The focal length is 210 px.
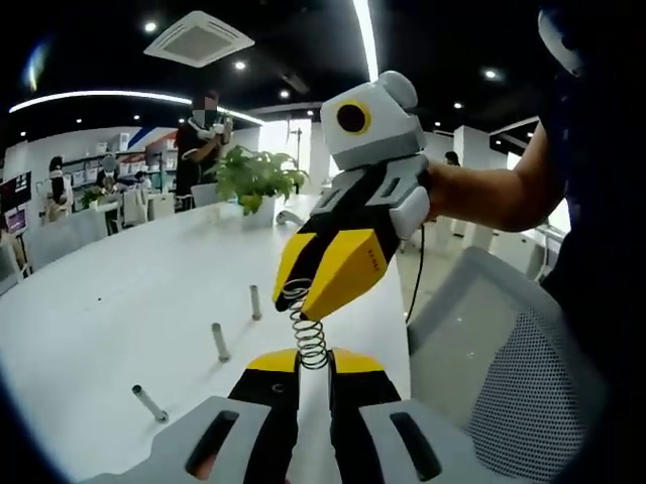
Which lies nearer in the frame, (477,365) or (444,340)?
(477,365)

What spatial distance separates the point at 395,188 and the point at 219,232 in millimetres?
760

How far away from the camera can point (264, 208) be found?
816mm

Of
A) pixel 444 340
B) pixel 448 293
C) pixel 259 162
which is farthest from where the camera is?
pixel 259 162

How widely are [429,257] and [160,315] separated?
3.217 meters

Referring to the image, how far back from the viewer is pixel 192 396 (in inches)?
6.46

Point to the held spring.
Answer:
(308,339)

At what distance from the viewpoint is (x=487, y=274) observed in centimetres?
21.6

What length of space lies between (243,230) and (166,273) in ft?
1.295

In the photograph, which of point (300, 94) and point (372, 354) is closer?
point (372, 354)

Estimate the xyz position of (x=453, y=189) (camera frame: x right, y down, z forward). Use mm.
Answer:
(137, -61, 179)

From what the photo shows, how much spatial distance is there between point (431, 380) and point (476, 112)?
5.167m

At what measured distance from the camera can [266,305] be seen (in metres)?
0.356

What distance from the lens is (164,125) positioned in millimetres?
3453

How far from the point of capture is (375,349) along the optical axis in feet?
0.874

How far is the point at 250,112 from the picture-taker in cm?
450.2

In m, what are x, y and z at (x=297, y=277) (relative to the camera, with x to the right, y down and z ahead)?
(-0.011, 0.015, 0.111)

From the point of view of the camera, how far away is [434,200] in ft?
0.594
